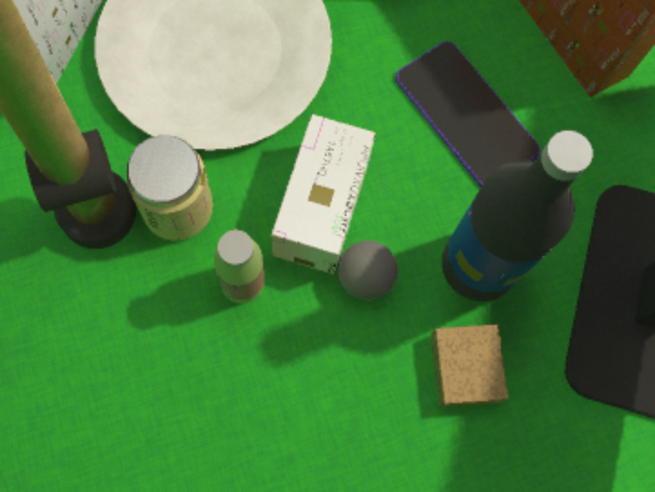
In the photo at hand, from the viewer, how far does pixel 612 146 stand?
935 millimetres

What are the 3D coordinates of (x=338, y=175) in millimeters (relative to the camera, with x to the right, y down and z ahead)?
(10, -67, 833)

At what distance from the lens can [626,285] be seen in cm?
88.4

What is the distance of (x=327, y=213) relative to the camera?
82.2 centimetres

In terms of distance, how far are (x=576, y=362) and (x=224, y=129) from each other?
16.23 inches

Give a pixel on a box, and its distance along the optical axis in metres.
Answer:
[322, 195], 0.827 metres

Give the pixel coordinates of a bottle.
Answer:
(240,267)

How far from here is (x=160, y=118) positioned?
905 millimetres

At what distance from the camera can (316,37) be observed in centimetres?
93.4

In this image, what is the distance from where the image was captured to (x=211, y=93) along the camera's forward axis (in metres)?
0.93

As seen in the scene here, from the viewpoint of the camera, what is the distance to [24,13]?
800mm

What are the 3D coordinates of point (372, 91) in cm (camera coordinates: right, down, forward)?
(4.8, -16.4, 94.0)

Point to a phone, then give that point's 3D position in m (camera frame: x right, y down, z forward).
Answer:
(465, 111), at (0.144, -0.141, 0.930)

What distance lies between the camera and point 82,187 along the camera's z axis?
754 mm
